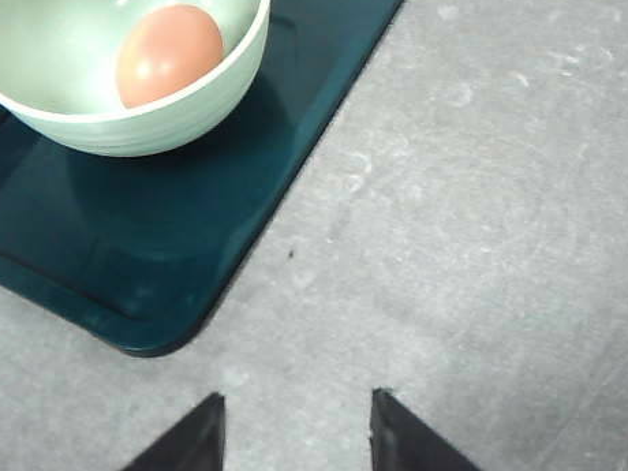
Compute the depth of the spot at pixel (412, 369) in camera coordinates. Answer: Looking through the camera, the spot at pixel (412, 369) is about 24.4 centimetres away.
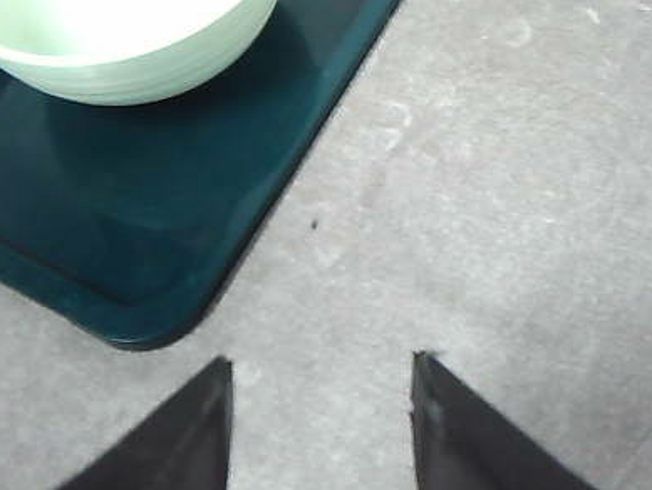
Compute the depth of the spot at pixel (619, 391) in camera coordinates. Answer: Looking through the camera, the spot at pixel (619, 391) is about 24.3 centimetres away.
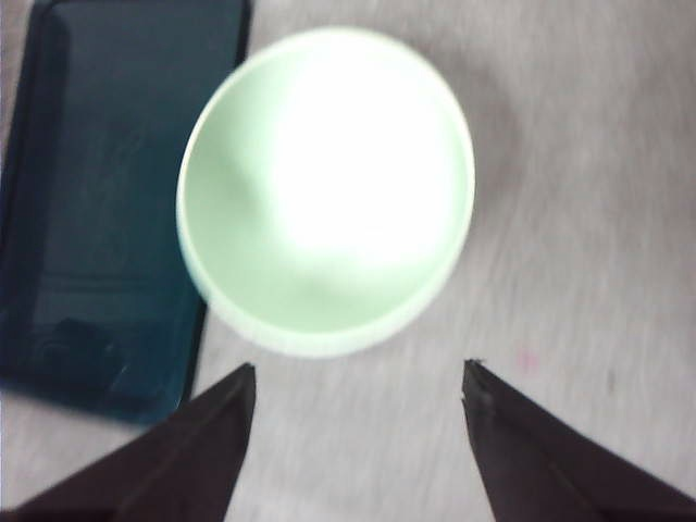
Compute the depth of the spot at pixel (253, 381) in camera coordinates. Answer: Looking through the camera, the spot at pixel (253, 381) is about 11.9 centimetres away.
